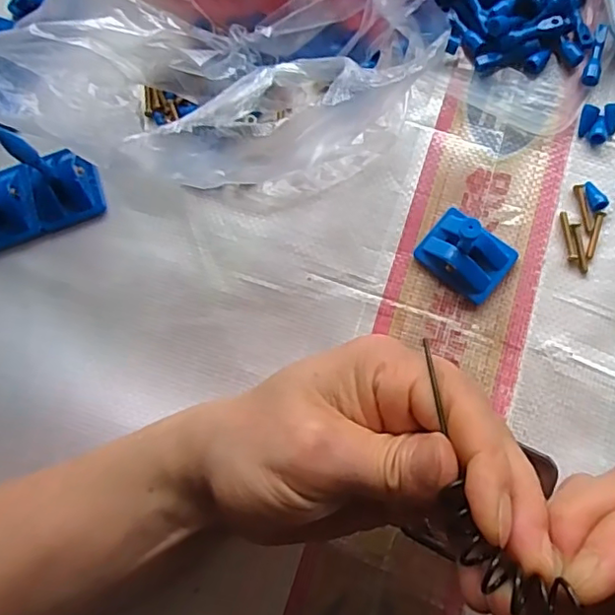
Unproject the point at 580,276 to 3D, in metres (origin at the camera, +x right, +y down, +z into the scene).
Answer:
(0.140, -0.017, 0.280)

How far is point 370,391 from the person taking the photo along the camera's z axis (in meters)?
0.207

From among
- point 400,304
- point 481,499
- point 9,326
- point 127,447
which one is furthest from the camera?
point 9,326

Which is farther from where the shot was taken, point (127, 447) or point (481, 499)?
point (127, 447)

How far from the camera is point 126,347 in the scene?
315 millimetres

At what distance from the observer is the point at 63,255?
33.4 centimetres

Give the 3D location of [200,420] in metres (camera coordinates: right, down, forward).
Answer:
(-0.038, 0.040, 0.233)

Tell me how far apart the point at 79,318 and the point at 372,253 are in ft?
0.503

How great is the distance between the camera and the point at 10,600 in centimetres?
24.2

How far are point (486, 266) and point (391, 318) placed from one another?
5.4 cm

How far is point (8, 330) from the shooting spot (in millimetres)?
325

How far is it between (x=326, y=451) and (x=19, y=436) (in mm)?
185

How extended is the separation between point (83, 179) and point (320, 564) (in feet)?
0.758

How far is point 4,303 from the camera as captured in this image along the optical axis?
329 mm

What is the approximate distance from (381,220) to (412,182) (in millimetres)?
28

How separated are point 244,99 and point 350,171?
6.8 cm

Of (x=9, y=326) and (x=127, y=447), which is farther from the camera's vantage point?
(x=9, y=326)

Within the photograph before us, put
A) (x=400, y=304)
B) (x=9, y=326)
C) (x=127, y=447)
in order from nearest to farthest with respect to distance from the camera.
(x=127, y=447) → (x=400, y=304) → (x=9, y=326)

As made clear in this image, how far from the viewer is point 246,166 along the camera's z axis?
260 mm

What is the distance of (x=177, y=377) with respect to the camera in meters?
0.310

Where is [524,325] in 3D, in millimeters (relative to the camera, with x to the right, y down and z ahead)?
(109, 8, 278)

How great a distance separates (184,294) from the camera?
12.49 inches
